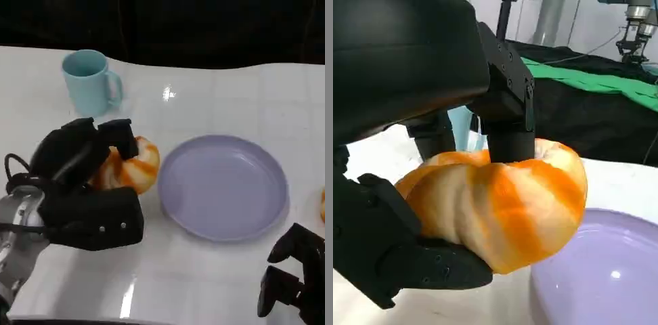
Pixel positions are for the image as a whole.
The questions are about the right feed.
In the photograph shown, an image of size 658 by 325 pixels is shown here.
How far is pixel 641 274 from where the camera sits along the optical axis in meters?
0.26

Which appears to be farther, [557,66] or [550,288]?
[557,66]

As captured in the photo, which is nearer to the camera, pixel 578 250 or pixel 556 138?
pixel 578 250

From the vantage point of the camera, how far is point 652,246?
0.927 feet

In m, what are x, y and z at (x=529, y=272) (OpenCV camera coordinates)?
(0.031, 0.101, 0.244)

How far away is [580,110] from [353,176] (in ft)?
1.89

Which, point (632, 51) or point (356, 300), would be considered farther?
point (632, 51)

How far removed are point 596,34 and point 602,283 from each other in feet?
6.76

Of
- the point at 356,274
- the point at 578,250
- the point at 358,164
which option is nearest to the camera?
the point at 356,274

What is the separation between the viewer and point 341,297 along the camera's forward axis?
192mm

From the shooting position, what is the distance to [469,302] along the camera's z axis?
0.682 feet

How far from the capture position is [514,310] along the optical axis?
208 mm

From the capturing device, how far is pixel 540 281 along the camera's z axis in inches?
8.65

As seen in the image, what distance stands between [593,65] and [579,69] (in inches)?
3.66

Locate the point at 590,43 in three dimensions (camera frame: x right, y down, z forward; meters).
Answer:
(0.695, -0.877, 1.940)

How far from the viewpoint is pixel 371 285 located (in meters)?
0.08

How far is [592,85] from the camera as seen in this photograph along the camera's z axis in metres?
0.69

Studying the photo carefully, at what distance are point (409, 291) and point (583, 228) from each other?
0.615 feet

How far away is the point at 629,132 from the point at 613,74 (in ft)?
1.16

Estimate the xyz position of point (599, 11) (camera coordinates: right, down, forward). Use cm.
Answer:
(72.5, -106.0, 184.8)

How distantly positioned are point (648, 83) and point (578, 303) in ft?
2.94

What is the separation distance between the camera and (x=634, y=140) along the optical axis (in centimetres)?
69.7

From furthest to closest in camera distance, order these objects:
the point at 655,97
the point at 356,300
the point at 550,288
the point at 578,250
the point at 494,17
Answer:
the point at 494,17, the point at 655,97, the point at 578,250, the point at 550,288, the point at 356,300
